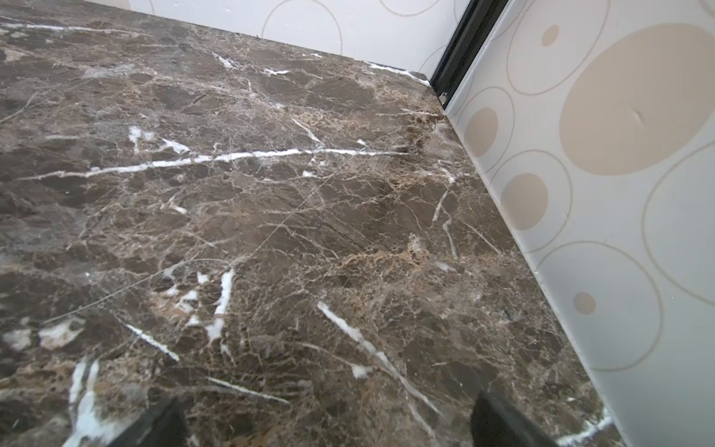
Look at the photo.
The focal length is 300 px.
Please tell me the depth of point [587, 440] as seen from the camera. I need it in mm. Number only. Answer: 184
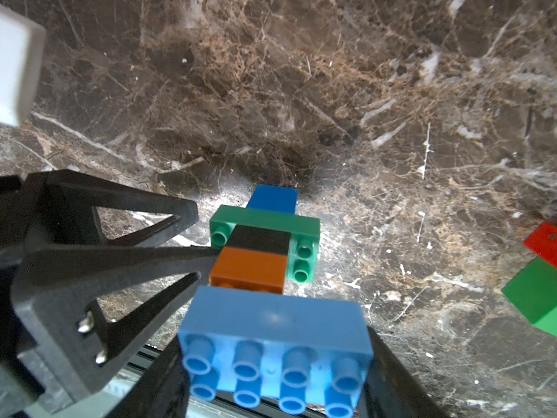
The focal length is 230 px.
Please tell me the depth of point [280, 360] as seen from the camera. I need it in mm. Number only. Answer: 78
